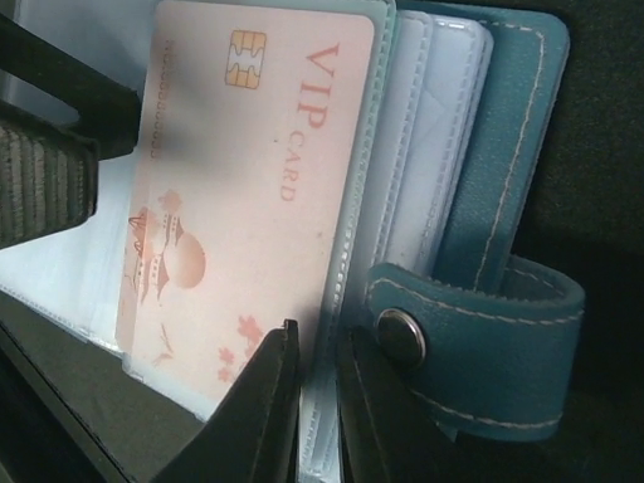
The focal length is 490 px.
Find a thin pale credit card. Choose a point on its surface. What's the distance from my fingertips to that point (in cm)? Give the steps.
Where the fingertips would meet: pixel (318, 354), depth ≈ 9.6 cm
Thin pale credit card: pixel (254, 89), depth ≈ 9.8 cm
Forward = object depth - fingertip depth = 9.8 - 9.6 = 0.2 cm
Right of the fingertips ≈ -1.3 cm
Down from the fingertips ≈ -5.2 cm
Total distance = √(forward² + right² + down²) = √(0.2² + (-1.3)² + (-5.2)²) = 5.4 cm
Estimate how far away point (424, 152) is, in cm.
8.4
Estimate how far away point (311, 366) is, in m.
0.093
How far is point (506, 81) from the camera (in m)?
0.085
